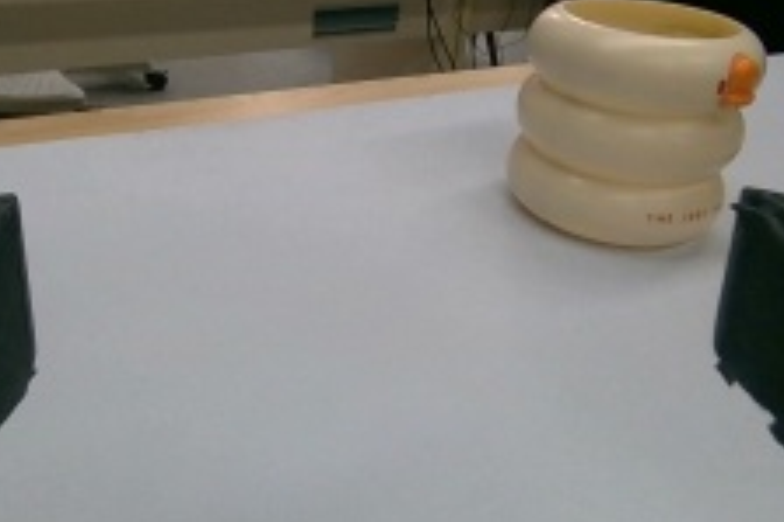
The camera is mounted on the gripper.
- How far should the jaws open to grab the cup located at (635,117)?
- Around 10.0 cm.
